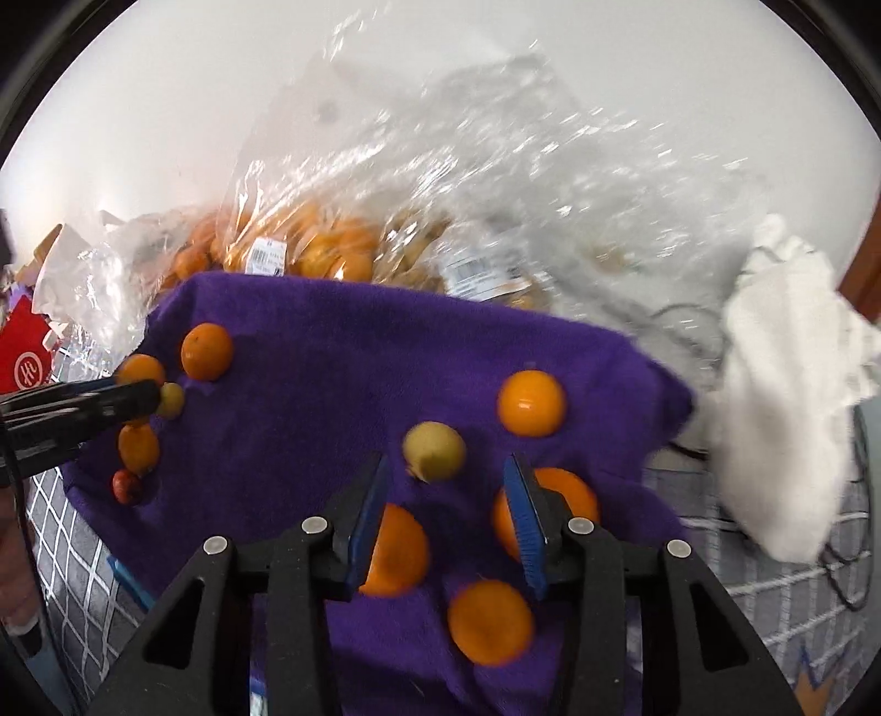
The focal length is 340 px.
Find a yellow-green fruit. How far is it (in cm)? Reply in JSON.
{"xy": [434, 451], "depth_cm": 14.6}
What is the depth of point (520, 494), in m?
0.092
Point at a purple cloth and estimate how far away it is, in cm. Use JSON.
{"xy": [342, 352], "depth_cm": 20.3}
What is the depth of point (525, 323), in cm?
17.4
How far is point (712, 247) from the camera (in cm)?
18.5
